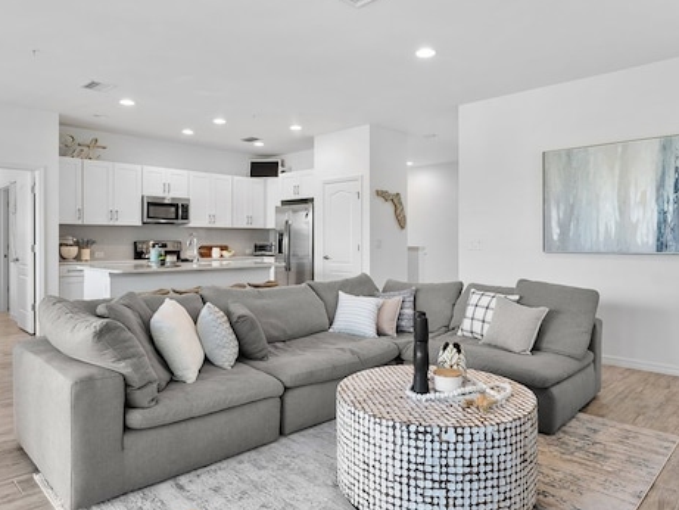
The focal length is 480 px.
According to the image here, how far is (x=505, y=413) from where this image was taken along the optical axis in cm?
204

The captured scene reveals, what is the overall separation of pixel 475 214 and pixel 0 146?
17.8ft

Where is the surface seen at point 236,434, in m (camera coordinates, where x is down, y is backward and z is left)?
(0.95, -2.57, 0.55)

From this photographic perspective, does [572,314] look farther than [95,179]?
No

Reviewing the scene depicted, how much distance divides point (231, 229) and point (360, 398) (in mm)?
6610

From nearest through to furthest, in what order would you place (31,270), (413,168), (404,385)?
(404,385) < (31,270) < (413,168)

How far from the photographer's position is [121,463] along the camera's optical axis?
217cm

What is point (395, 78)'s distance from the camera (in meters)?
4.65

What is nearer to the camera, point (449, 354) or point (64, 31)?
point (449, 354)

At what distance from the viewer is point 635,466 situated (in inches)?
99.8

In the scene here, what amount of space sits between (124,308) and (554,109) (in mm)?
4364

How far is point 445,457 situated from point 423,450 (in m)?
0.09

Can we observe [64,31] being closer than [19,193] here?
Yes

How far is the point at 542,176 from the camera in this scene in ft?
16.1

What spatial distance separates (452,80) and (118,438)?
4135 mm

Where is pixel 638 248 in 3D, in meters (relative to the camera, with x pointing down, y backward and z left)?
(-0.06, -4.31, -2.66)

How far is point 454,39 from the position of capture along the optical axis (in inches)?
146

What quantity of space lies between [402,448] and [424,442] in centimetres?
9

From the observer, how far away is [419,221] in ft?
33.6

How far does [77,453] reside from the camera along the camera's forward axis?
2051 mm

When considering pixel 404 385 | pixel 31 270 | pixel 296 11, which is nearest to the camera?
pixel 404 385

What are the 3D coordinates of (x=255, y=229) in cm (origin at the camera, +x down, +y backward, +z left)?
(-47, -866, 152)

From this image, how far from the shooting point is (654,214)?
4.22 meters
